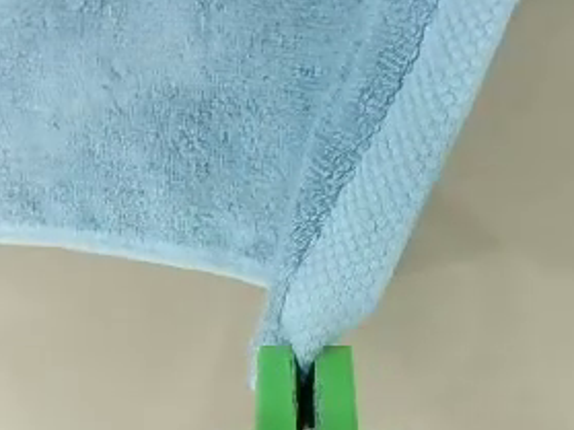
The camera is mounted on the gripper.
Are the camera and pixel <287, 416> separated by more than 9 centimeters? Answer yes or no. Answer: yes
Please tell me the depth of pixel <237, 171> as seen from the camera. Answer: 23.4 centimeters
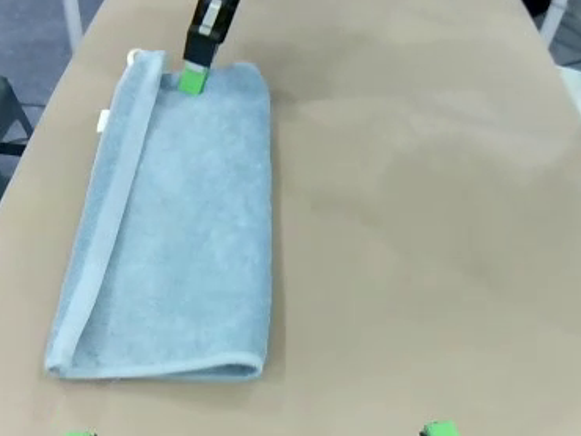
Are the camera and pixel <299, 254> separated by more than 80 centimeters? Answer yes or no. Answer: no
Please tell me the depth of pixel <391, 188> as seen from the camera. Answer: 50.9 centimeters
